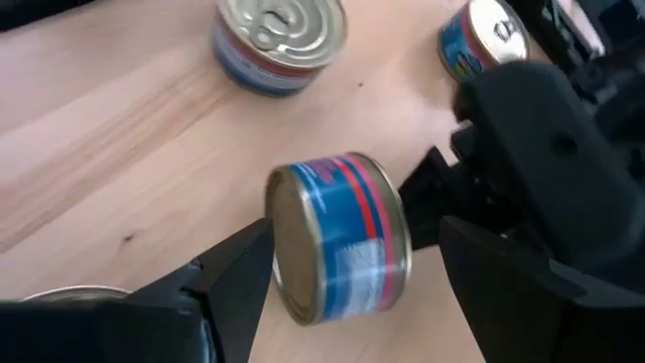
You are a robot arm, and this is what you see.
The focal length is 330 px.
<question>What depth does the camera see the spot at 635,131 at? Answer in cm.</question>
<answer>Approximately 13.6 centimetres.</answer>
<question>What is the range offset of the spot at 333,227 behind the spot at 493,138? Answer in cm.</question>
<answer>4.0 centimetres, approximately.</answer>
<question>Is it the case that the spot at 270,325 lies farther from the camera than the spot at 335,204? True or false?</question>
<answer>True.</answer>
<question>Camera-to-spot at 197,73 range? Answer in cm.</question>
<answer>That's 21.3 centimetres.</answer>
